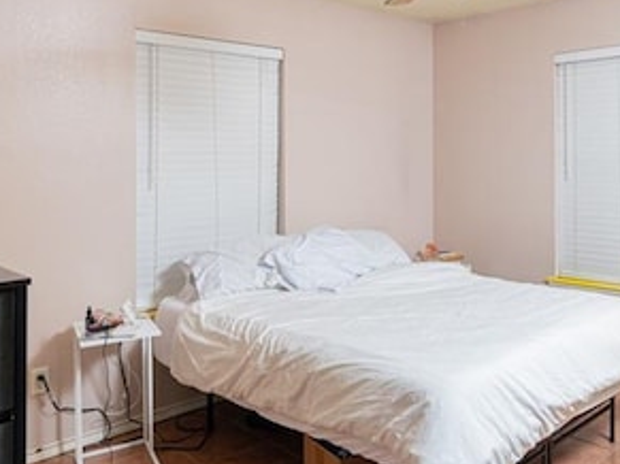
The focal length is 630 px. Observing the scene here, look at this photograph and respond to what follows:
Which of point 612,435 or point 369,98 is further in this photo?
point 369,98

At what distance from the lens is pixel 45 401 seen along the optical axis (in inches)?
137

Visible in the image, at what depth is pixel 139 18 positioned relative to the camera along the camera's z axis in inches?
140

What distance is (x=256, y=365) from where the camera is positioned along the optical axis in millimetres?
2800

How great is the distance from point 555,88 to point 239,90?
2084 millimetres

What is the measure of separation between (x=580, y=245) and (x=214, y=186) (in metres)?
2.41

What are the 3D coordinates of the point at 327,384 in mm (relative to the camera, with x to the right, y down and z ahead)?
(85, 551, 2426)

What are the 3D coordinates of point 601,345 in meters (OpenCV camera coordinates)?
(1.26, 0.50, 2.57)

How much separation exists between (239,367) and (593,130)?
8.66 ft

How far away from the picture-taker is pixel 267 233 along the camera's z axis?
13.7 feet

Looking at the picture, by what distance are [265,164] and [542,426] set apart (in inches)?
97.6

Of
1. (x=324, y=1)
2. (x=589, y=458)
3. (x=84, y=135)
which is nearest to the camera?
(x=589, y=458)

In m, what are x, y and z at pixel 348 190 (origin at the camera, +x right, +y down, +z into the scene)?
(0.29, -0.30, 4.49)

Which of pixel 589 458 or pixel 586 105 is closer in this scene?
pixel 589 458

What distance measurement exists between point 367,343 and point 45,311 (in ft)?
5.64

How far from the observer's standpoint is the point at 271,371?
2.71 m

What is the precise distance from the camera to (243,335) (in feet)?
9.68

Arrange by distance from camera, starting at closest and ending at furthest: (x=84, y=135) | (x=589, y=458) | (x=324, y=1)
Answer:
1. (x=589, y=458)
2. (x=84, y=135)
3. (x=324, y=1)

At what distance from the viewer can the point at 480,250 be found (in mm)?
4673

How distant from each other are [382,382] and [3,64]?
7.57 ft

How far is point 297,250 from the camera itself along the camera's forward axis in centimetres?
371

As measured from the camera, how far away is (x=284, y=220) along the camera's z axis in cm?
419
